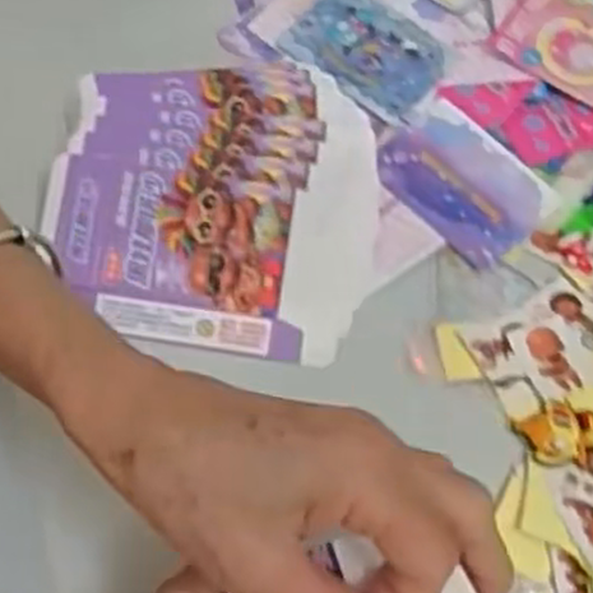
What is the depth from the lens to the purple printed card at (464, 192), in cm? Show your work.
Edges: (395, 128), (522, 241)
Physical size across the line of sight ≈ 8.9 cm
Size in the image = √((522 - 395)² + (241 - 128)²) = 170 px
Focal length ≈ 910 px
Distance from the camera = focal length × physical size / size in the image = 910 × 8.9 / 170 = 47.6 cm
